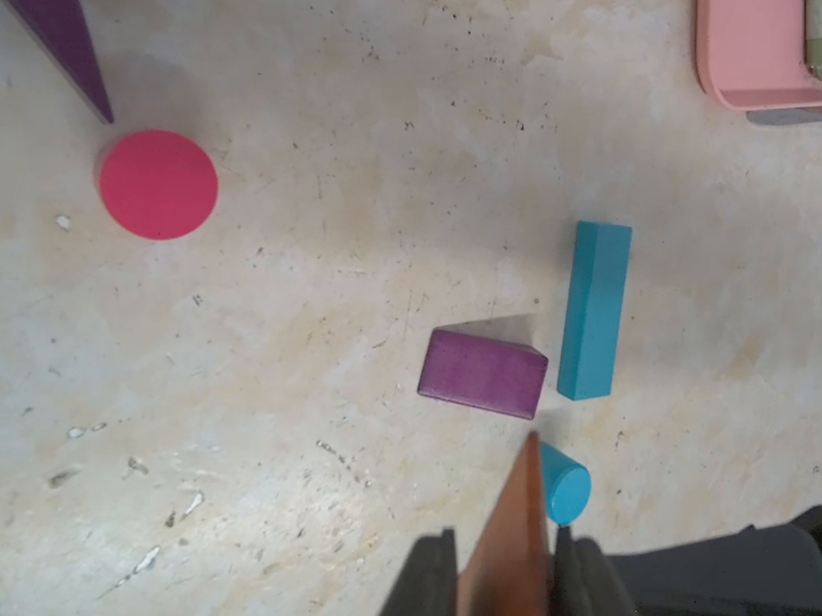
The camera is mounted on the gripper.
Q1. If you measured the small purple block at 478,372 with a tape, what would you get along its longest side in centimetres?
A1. 6.0 cm

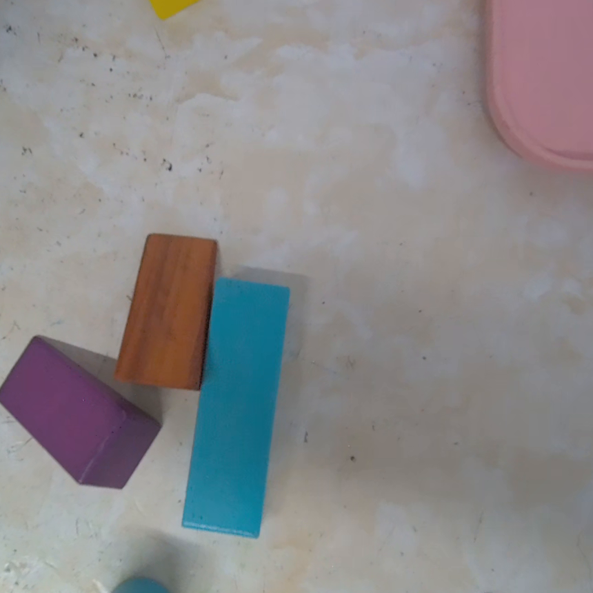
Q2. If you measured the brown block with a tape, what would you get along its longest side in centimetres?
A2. 5.7 cm

